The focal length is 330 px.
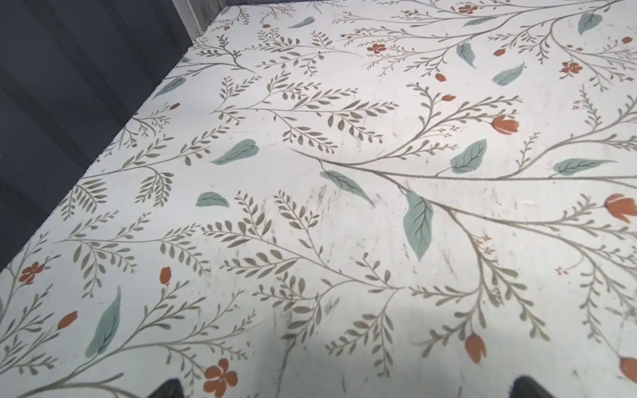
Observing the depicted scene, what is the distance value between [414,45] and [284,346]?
0.775ft

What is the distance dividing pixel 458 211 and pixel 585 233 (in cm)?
5.8

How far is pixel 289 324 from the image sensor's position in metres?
0.150

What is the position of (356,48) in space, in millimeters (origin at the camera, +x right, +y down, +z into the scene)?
(34, -119, 282)

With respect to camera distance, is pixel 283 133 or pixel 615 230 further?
pixel 283 133

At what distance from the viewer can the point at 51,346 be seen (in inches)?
6.73

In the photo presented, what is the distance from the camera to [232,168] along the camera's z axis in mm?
222

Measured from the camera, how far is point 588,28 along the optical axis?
0.237 m

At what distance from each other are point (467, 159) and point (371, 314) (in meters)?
0.103

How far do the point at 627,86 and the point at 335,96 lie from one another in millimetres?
191

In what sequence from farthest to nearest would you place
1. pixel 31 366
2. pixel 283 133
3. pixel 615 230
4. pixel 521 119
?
pixel 283 133
pixel 521 119
pixel 31 366
pixel 615 230

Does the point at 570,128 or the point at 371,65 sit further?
the point at 371,65

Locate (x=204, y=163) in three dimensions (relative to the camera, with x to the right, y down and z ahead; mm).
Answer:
(-75, -22, 231)

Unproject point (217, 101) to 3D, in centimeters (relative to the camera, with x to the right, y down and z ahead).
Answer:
(-7.9, -7.2, 27.4)

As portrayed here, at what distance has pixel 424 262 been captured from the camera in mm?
154

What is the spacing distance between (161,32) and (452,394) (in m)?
0.418

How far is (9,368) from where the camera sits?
0.553 feet

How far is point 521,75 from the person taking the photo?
0.722 feet

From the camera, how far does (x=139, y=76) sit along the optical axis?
13.97 inches

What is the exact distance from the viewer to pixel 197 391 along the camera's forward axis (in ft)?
0.466

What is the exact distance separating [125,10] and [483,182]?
1.179 feet

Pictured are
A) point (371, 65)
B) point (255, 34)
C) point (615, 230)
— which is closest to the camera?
point (615, 230)

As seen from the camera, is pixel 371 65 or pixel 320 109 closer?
pixel 320 109
